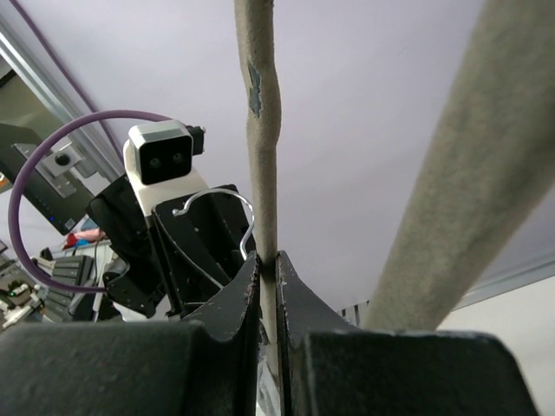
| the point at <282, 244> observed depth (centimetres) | 68.8 |
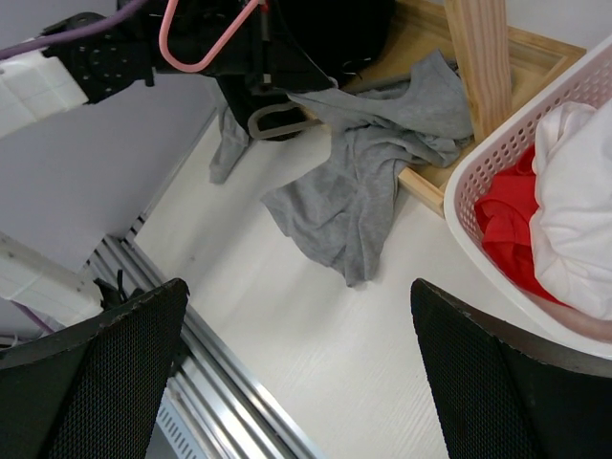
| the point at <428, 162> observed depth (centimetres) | 50.1 |
